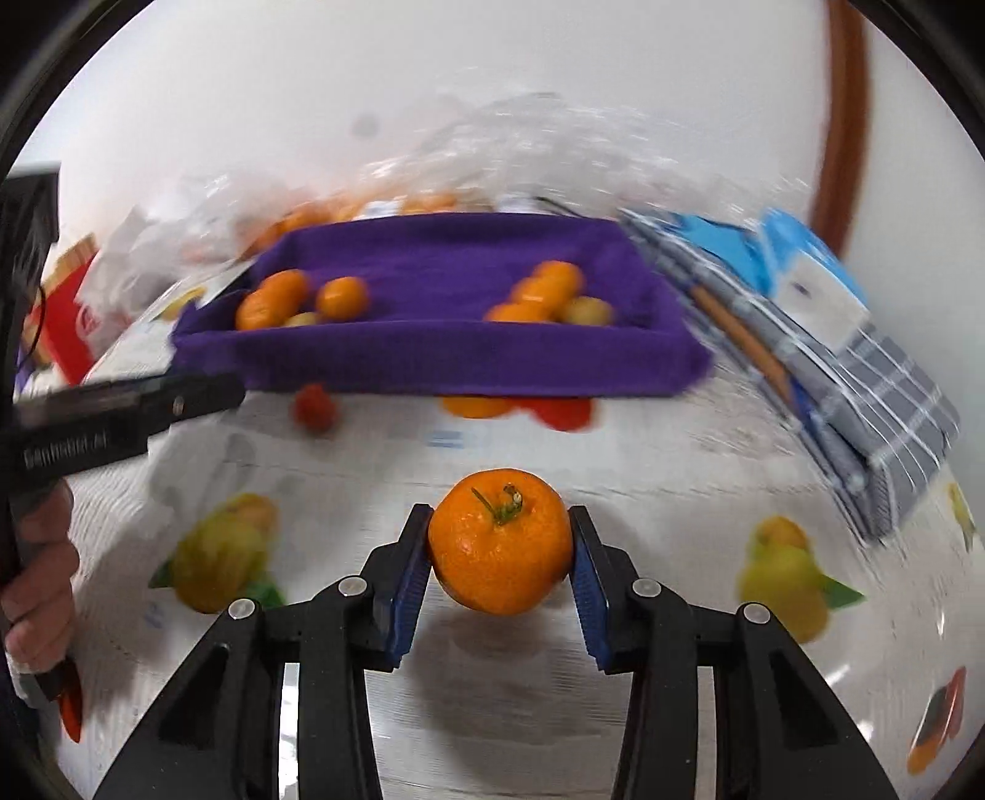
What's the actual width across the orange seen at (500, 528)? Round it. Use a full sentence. A gripper closing on the orange seen at (500, 528) needs an opening of about 4 centimetres.
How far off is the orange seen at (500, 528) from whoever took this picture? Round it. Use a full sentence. From the viewpoint of this photo, the orange seen at (500, 528) is 9 centimetres away.
